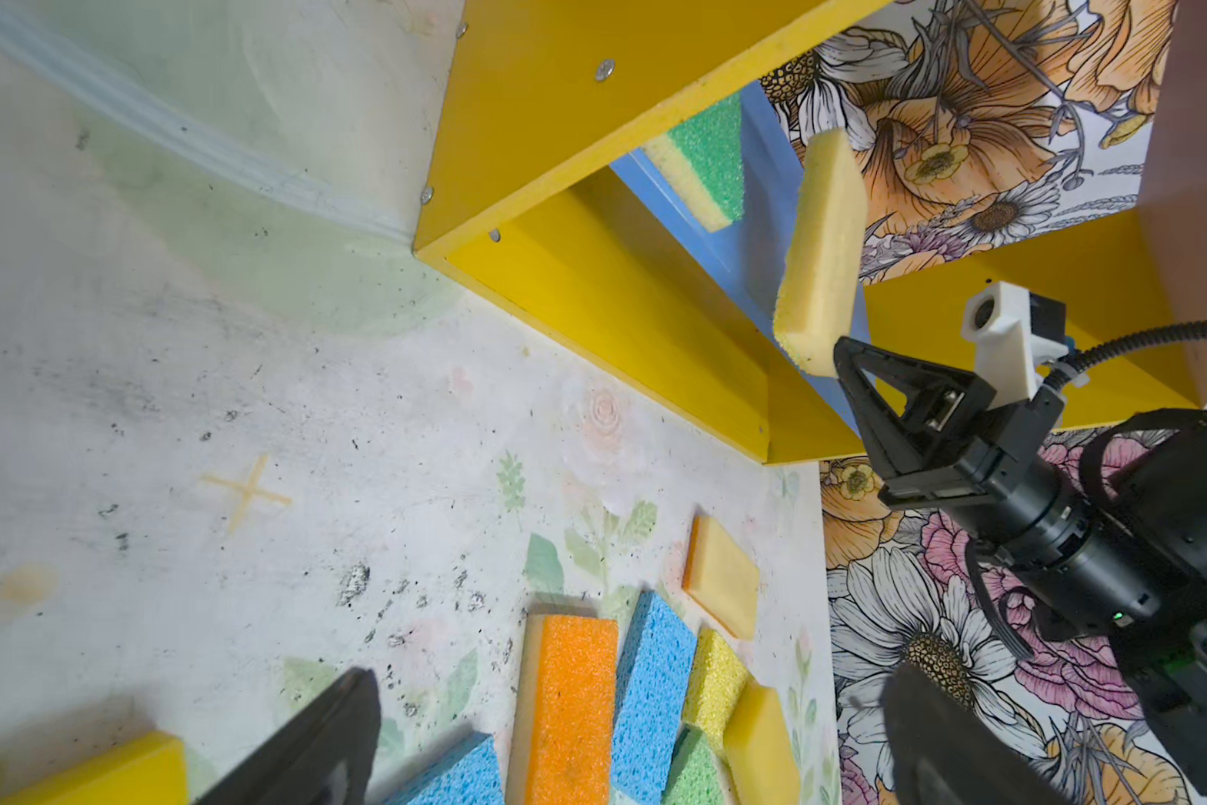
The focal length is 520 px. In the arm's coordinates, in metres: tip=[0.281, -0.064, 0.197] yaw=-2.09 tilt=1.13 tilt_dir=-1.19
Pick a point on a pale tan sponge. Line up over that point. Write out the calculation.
Pale tan sponge: pixel (818, 285)
Going straight down, the gripper lands at: (238, 648)
Offset right in the image ≈ 0.206 m
Offset up in the image ≈ 0.182 m
Image right, in the arm's axes = (cos(yaw), sin(yaw)) = (cos(-2.09), sin(-2.09)) = (-0.496, -0.868)
Image up, in the arm's axes = (-sin(yaw), cos(yaw)) = (0.868, -0.496)
Move = offset right * image right + offset up * image up = 0.206 * (-0.496, -0.868) + 0.182 * (0.868, -0.496) = (0.056, -0.269) m
New position = tip + move = (0.281, -0.064) + (0.056, -0.269) = (0.337, -0.333) m
Distance to move = sqrt(0.056^2 + (-0.269)^2) = 0.275 m
Lined up to begin with (within 0.02 m)? 0.275 >= 0.02, so no
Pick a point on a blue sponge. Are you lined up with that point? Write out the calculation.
Blue sponge: pixel (655, 663)
Going straight down, the gripper lands at: (238, 648)
Offset right in the image ≈ 0.271 m
Offset up in the image ≈ -0.031 m
Image right, in the arm's axes = (cos(yaw), sin(yaw)) = (cos(-2.09), sin(-2.09)) = (-0.496, -0.868)
Image up, in the arm's axes = (-sin(yaw), cos(yaw)) = (0.868, -0.496)
Move = offset right * image right + offset up * image up = 0.271 * (-0.496, -0.868) + (-0.031) * (0.868, -0.496) = (-0.161, -0.220) m
New position = tip + move = (0.281, -0.064) + (-0.161, -0.220) = (0.120, -0.284) m
Distance to move = sqrt((-0.161)^2 + (-0.220)^2) = 0.273 m
Lined up (within 0.02 m)? 0.273 >= 0.02, so no
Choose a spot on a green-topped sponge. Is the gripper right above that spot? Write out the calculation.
Green-topped sponge: pixel (695, 157)
Going straight down, the gripper lands at: (238, 648)
Offset right in the image ≈ 0.082 m
Offset up in the image ≈ 0.189 m
Image right, in the arm's axes = (cos(yaw), sin(yaw)) = (cos(-2.09), sin(-2.09)) = (-0.496, -0.868)
Image up, in the arm's axes = (-sin(yaw), cos(yaw)) = (0.868, -0.496)
Move = offset right * image right + offset up * image up = 0.082 * (-0.496, -0.868) + 0.189 * (0.868, -0.496) = (0.123, -0.165) m
New position = tip + move = (0.281, -0.064) + (0.123, -0.165) = (0.404, -0.229) m
Distance to move = sqrt(0.123^2 + (-0.165)^2) = 0.206 m
Lined up (within 0.02 m)? 0.206 >= 0.02, so no
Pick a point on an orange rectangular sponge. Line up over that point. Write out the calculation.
Orange rectangular sponge: pixel (557, 795)
Going straight down, the gripper lands at: (238, 648)
Offset right in the image ≈ 0.162 m
Offset up in the image ≈ -0.082 m
Image right, in the arm's axes = (cos(yaw), sin(yaw)) = (cos(-2.09), sin(-2.09)) = (-0.496, -0.868)
Image up, in the arm's axes = (-sin(yaw), cos(yaw)) = (0.868, -0.496)
Move = offset right * image right + offset up * image up = 0.162 * (-0.496, -0.868) + (-0.082) * (0.868, -0.496) = (-0.152, -0.100) m
New position = tip + move = (0.281, -0.064) + (-0.152, -0.100) = (0.129, -0.164) m
Distance to move = sqrt((-0.152)^2 + (-0.100)^2) = 0.182 m
Lined up to begin with (within 0.02 m)? 0.182 >= 0.02, so no
